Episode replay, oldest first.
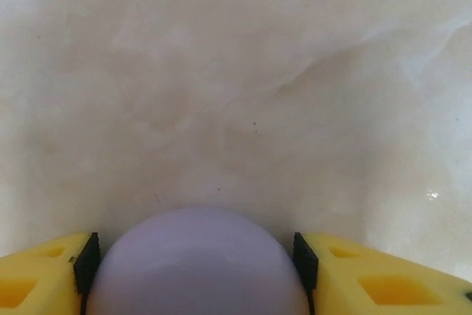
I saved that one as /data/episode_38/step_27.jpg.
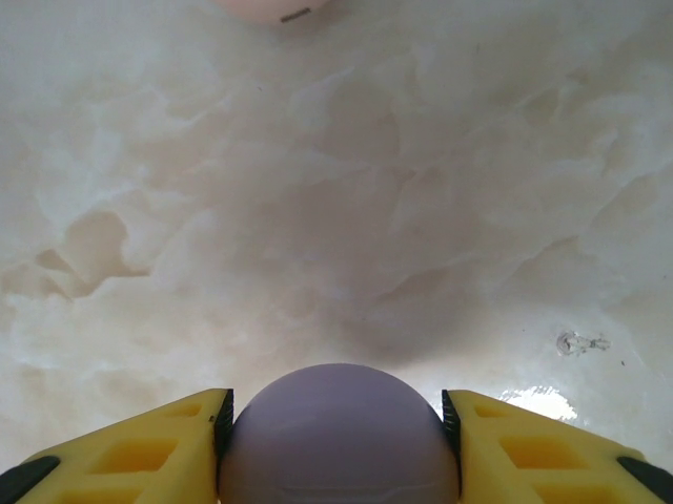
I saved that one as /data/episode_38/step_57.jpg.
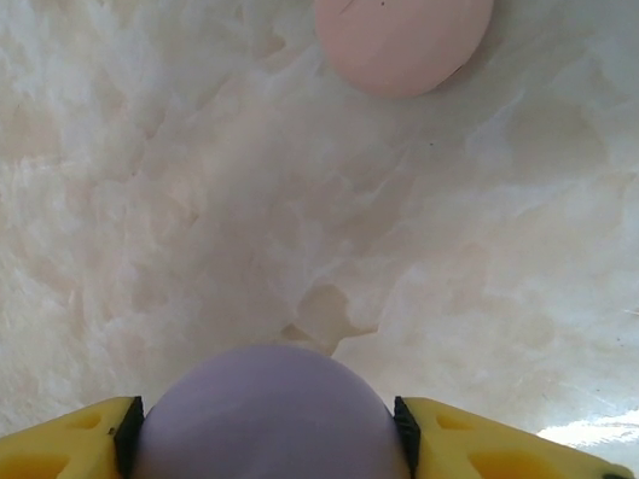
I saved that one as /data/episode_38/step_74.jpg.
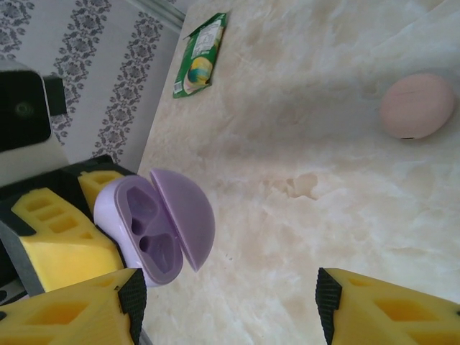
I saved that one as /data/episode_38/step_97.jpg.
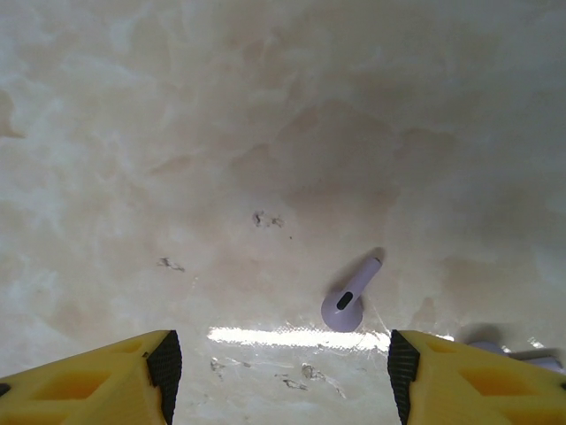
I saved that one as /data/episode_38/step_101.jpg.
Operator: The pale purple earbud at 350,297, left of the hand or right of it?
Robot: right
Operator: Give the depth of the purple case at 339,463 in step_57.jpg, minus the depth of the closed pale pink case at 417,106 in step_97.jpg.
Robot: -12.6 cm
